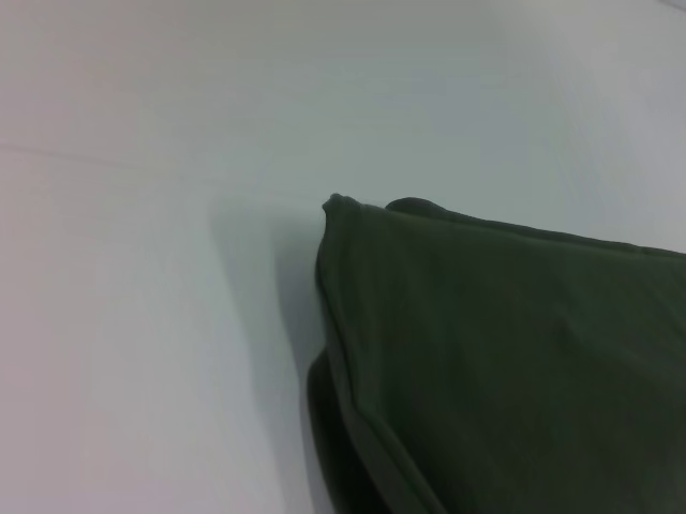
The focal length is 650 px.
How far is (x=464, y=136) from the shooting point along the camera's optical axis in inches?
16.49

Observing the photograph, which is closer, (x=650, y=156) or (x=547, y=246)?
(x=547, y=246)

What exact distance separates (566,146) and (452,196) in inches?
5.71

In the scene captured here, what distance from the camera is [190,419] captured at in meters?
0.219

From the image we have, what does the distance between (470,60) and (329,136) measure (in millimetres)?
200

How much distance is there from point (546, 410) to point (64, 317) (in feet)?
0.616

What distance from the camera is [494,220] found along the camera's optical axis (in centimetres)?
36.4

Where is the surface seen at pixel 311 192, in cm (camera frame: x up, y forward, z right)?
(3.4, 32.2, -1.2)

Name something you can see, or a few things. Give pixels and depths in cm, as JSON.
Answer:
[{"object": "table", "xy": [140, 322], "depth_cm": 23.7}, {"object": "shirt", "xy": [482, 354], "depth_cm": 27.6}]

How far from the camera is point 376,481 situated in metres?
0.226

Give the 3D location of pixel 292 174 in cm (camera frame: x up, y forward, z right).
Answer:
(4.3, 32.7, -2.2)

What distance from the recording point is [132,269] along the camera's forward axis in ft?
0.826

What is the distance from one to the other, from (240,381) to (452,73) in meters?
0.325

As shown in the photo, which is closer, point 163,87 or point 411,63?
point 163,87

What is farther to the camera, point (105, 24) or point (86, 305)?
point (105, 24)

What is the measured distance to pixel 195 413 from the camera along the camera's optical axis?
221 mm

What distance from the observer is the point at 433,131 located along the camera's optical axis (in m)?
0.408

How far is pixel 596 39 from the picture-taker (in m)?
0.661
